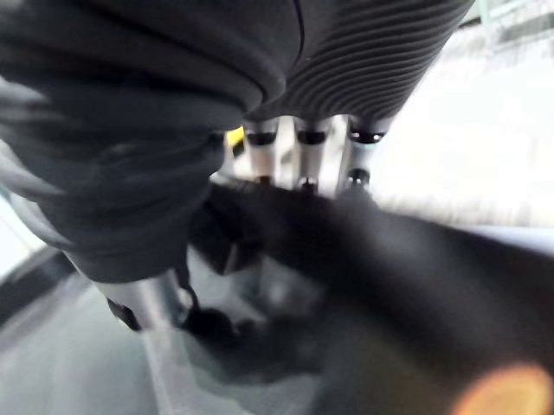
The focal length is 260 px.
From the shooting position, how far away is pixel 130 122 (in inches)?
1.81

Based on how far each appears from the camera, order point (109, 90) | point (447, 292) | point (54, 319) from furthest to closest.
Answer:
point (54, 319) > point (447, 292) > point (109, 90)

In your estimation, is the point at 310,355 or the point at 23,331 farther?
the point at 23,331

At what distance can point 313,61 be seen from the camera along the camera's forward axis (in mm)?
70

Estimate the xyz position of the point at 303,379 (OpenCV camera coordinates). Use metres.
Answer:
(0.009, 0.043, 0.070)

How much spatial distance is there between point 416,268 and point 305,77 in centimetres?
6.3

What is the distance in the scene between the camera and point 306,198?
3.72 inches

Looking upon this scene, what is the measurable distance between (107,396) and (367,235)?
0.112 meters

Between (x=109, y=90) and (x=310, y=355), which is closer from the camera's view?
(x=109, y=90)

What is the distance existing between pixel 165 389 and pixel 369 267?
0.069 m

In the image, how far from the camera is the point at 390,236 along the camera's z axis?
74 millimetres

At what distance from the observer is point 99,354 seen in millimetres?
115

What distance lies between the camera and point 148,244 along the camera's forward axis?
2.49 inches

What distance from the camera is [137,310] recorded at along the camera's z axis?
74mm

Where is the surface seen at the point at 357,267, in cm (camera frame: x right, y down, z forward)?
(2.4, 1.4, 7.3)

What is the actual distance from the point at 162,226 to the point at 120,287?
0.022 m

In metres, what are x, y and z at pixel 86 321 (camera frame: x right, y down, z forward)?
(-0.092, 0.051, 0.130)

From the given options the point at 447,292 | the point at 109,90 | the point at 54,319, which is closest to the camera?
the point at 109,90

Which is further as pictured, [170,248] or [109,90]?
[170,248]

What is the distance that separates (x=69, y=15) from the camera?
3.8 cm

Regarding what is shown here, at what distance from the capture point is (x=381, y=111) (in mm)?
94
